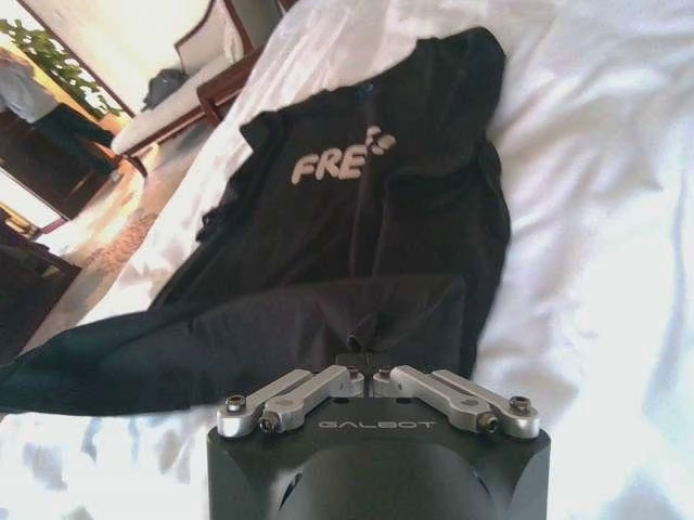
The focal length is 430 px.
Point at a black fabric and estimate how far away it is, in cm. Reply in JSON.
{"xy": [63, 125], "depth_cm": 417.3}
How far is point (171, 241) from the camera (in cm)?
68.6
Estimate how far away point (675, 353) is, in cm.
23.1
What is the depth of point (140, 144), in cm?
347.2
